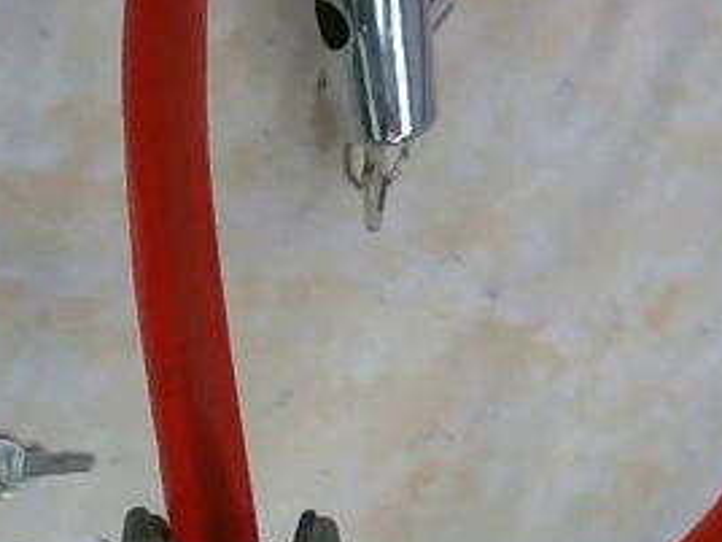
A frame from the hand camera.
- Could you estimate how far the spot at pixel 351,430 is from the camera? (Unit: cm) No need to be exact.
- ~29 cm
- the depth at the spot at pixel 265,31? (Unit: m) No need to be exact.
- ~0.23 m
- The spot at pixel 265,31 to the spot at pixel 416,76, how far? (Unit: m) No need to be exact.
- ~0.03 m
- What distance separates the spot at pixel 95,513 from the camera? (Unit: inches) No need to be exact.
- ~10 in
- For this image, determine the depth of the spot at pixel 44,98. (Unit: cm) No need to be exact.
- ~20 cm
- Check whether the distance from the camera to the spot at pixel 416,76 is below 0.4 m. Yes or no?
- Yes
